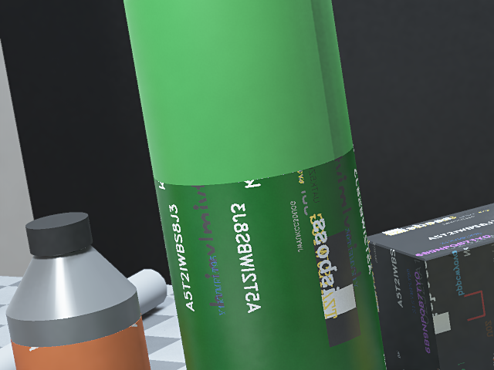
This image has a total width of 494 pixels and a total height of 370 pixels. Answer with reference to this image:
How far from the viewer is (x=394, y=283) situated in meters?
0.945

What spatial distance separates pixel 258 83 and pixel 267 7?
1.24 inches

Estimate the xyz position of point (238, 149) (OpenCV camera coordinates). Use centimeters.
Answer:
(-0.4, -1.4, 77.9)

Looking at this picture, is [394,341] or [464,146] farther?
[464,146]

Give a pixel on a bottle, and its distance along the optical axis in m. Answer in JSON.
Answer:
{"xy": [73, 304], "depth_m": 0.872}

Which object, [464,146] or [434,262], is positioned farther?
[464,146]

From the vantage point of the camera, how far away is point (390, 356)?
3.178 ft

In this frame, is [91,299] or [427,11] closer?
[91,299]

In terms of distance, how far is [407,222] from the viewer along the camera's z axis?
57.49 inches

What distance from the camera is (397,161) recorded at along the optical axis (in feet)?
4.761

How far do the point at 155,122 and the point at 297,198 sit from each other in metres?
0.069

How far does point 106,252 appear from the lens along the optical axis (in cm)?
167.3

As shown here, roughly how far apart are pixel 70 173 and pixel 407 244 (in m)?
0.771

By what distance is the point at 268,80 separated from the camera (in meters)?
0.775

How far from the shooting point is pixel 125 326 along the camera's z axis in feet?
2.897

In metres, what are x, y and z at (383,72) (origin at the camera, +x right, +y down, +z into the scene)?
(0.104, -0.086, 1.438)

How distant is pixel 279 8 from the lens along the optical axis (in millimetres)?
773

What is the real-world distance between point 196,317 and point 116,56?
0.817m
